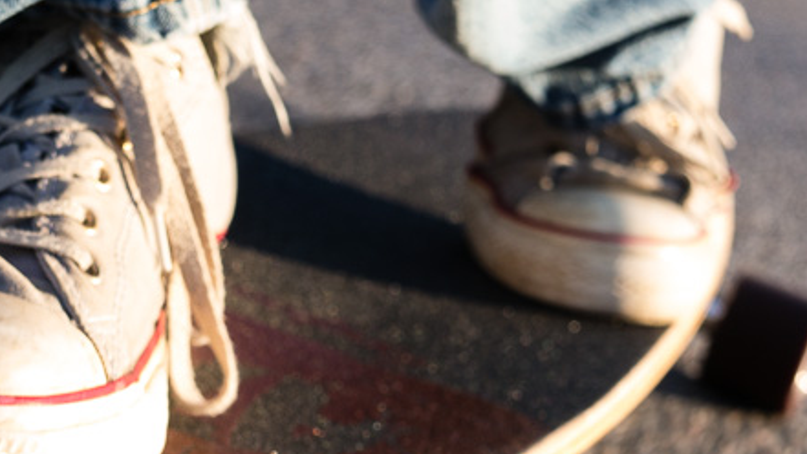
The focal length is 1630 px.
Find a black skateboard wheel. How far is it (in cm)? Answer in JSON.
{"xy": [767, 346], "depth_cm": 76.6}
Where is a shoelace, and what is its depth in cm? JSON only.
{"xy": [63, 209], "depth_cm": 46.5}
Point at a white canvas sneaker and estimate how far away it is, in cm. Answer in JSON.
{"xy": [19, 291], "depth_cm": 44.3}
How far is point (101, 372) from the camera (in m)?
0.44
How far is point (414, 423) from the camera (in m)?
0.56
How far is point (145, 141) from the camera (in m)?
0.49
